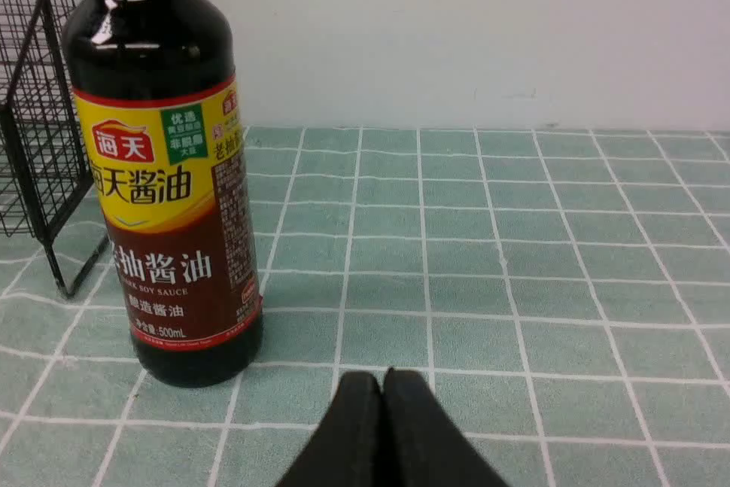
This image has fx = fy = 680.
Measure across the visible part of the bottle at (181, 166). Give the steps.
Physical size ≈ 5.7 cm
Edges: (95, 185), (242, 153)
Apparent size = √((242 - 95)² + (185 - 153)²) = 150 px
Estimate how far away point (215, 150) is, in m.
0.256
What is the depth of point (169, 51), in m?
0.228
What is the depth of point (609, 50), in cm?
53.3
